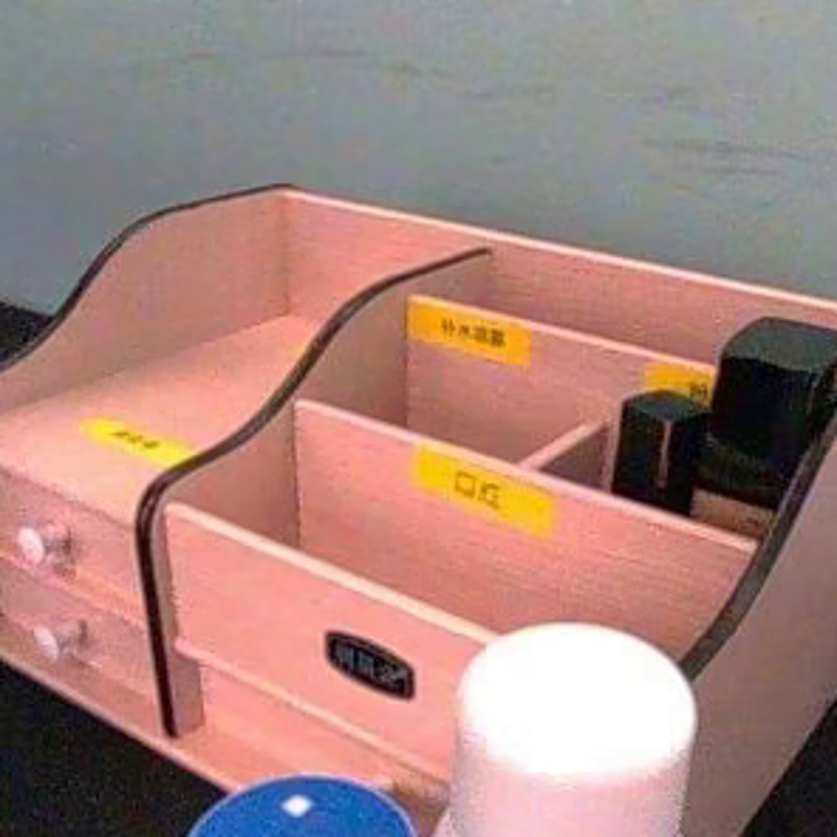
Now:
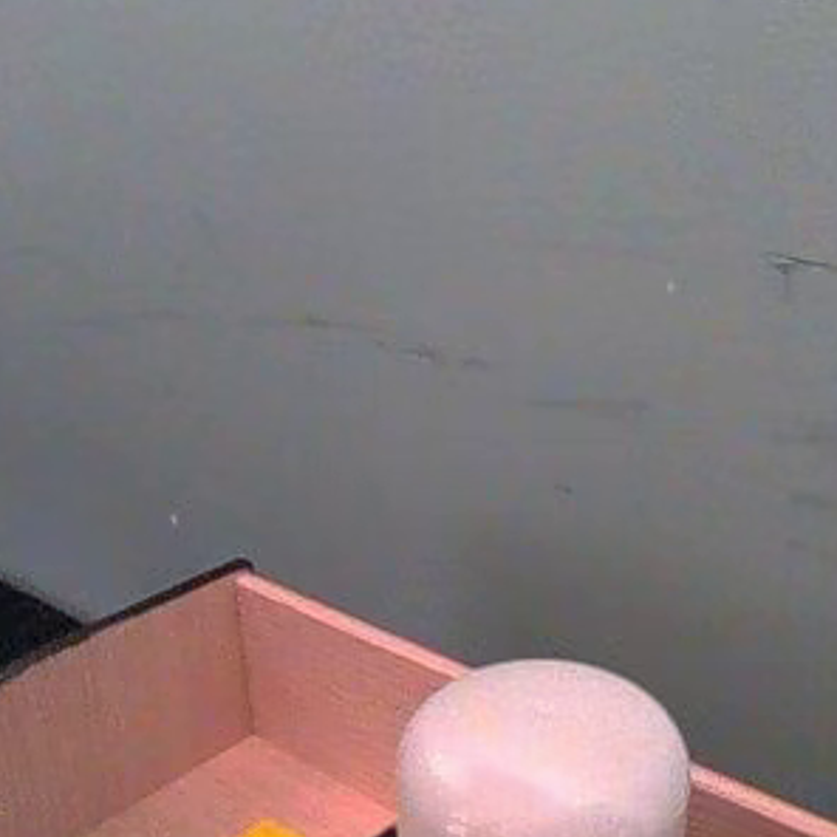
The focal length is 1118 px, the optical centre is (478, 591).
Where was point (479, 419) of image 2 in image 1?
[440, 112]
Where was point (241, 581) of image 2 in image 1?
[286, 194]
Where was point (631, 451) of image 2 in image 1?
[545, 123]
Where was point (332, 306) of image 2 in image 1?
[334, 36]
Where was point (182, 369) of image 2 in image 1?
[209, 99]
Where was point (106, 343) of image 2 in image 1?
[144, 84]
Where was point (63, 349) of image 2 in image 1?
[105, 93]
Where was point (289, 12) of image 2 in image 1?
out of view
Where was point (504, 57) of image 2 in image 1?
out of view
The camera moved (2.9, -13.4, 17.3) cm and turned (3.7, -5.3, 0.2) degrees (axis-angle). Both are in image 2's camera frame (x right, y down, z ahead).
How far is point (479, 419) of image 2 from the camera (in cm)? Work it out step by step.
Same point in image 1: (440, 112)
Lens distortion: small
With the camera's turn undone = (440, 112) rotated by (-3.7, 5.3, -0.2) degrees = (542, 195)
Shift in y = 195 - 419 = -224 px
Pixels from centre = 195 - 591 = -396 px
Depth = (focal length · move down - pixels from centre · move ahead) / shift = (1118 · (-13.4) - (-396) · 17.3) / (-224) = (-14981.2 - (-6850.8)) / (-224) = -8130.4 / (-224) = 36.3 cm
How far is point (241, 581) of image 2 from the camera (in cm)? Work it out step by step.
Same point in image 1: (286, 194)
Lens distortion: small
With the camera's turn undone = (286, 194) rotated by (-3.7, 5.3, -0.2) degrees = (393, 278)
Shift in y = 278 - 581 = -303 px
Pixels from centre = 278 - 591 = -313 px
Depth = (focal length · move down - pixels from centre · move ahead) / shift = (1118 · (-13.4) - (-313) · 17.3) / (-303) = (-14981.2 - (-5414.9)) / (-303) = -9566.3 / (-303) = 31.6 cm
